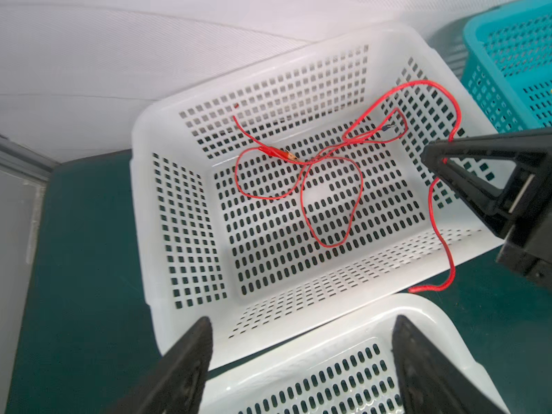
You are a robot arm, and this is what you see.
Operator: How far to the left or right of where the gripper is pointing is the teal basket near (526, 40)? (in millimetres) Answer in JSON. Positive means right.
Robot: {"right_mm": 307}
Operator: Need to know: does aligning with the small white basket near (234, 262) require a leftward move of the jaws? Answer in JSON.
Robot: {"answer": true}
Operator: What's the remaining forward stroke to the teal basket near (526, 40)? (in millimetres) Answer in JSON.
Robot: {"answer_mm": 298}
Operator: Would the gripper still be short of the small white basket near (234, 262) after advancing 230 mm in the direction it points? Answer in JSON.
Robot: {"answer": false}
